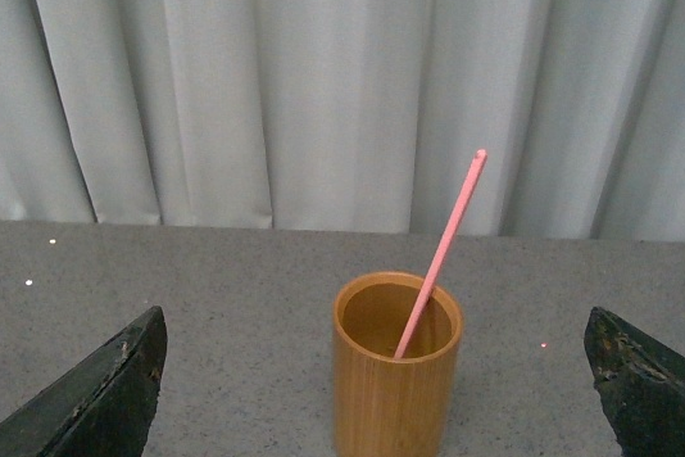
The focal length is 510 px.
Input: Tell me whether the jaws would still fall short of the pink chopstick seen at [479, 161] once pushed 20 in along their axis. (yes/no)
Output: No
Input: Which way is the pink chopstick seen at [479, 161] from the gripper, left or right?
Output: right
